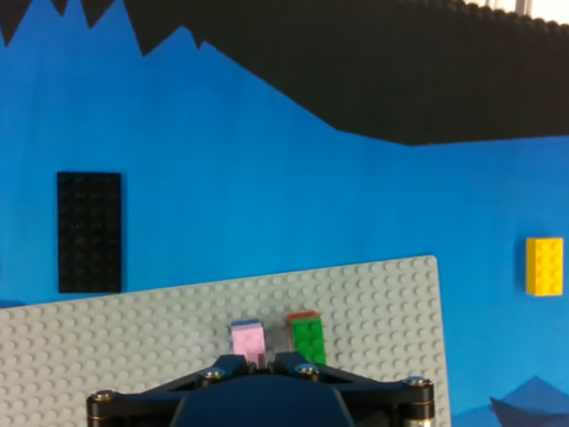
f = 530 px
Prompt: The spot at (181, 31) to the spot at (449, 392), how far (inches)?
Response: about 10.0 inches

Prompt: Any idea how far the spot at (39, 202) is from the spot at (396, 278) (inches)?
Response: about 7.9 inches

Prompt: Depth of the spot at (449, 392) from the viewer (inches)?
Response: about 12.4 inches

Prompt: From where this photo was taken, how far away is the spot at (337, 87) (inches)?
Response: about 11.7 inches

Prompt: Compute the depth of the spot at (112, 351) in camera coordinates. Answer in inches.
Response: about 11.4 inches

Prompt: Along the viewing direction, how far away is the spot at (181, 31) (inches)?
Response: about 11.3 inches

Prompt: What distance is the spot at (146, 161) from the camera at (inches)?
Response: about 11.3 inches

